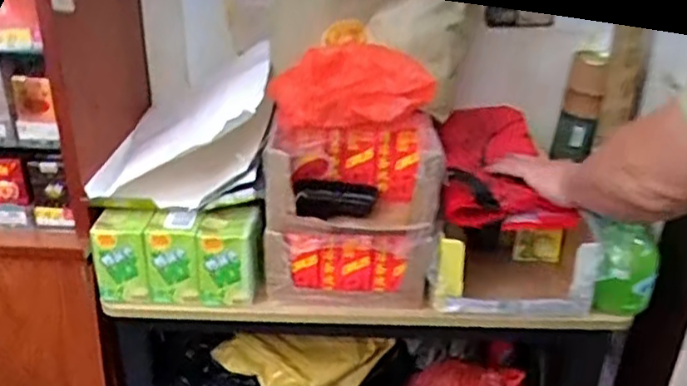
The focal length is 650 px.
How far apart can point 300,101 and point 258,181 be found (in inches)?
4.85

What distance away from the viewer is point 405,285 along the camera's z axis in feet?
2.742

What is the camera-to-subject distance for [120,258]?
82.0 centimetres

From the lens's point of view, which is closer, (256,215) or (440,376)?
(256,215)

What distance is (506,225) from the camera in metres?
0.829

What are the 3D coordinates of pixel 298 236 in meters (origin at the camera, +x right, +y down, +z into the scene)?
(-0.057, 0.055, 0.817)

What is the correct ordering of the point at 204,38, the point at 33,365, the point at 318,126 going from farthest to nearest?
the point at 204,38 > the point at 33,365 > the point at 318,126

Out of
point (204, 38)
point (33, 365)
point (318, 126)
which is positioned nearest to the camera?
point (318, 126)

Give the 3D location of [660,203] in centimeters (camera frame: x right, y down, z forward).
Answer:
(24.7, 0.8, 50.8)

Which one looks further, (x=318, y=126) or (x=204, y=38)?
(x=204, y=38)

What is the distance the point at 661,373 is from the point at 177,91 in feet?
2.939

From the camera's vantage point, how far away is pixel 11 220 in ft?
2.890

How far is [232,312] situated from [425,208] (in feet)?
0.938

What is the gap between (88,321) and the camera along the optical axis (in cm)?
91.0

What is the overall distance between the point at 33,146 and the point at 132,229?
6.61 inches

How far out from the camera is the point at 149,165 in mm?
830

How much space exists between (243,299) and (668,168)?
55.3 centimetres

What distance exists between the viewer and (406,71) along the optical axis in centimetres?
77.7

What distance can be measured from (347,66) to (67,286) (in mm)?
476

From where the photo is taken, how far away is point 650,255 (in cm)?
81.4

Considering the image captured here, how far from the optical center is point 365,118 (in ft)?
2.705

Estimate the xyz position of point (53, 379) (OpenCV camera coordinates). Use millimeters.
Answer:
(-419, 270, 943)
